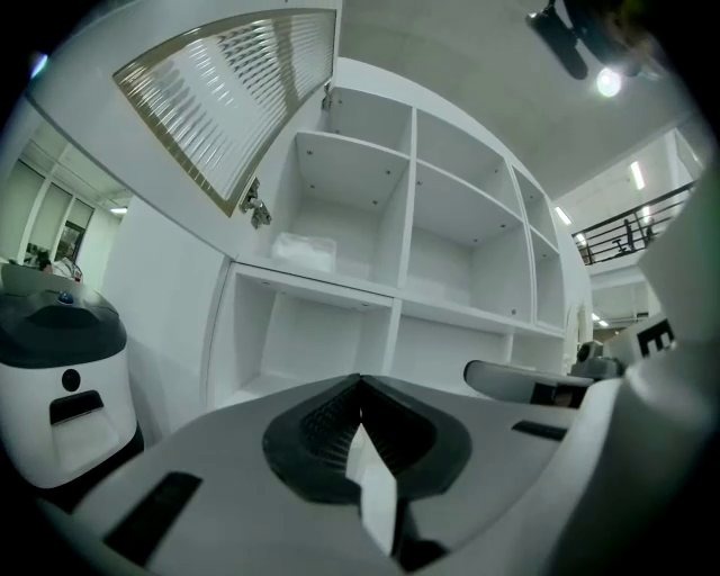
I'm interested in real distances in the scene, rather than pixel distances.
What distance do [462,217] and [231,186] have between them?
589 mm

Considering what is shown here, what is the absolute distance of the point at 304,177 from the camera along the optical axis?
17.27 inches

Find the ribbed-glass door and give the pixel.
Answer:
(226, 96)

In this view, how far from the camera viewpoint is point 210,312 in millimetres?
213

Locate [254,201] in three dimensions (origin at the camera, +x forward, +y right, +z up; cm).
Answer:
(24.1, -17.6, 14.7)

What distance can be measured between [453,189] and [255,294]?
542 millimetres

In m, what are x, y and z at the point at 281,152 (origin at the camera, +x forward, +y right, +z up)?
(0.274, -0.160, 0.281)

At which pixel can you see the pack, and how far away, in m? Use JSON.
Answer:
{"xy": [304, 250], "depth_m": 0.265}

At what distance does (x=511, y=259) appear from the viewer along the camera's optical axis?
42.7 centimetres

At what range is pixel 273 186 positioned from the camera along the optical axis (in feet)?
0.979

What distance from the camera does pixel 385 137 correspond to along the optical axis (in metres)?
0.529

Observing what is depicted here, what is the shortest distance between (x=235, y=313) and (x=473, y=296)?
2.341 ft

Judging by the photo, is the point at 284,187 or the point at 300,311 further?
the point at 300,311

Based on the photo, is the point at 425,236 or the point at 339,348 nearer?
the point at 339,348

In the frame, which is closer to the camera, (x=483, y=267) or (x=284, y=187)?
(x=284, y=187)

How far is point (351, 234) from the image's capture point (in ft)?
1.768

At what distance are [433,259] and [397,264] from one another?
35.6cm

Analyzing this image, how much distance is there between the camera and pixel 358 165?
0.377m

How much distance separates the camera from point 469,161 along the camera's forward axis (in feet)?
1.728
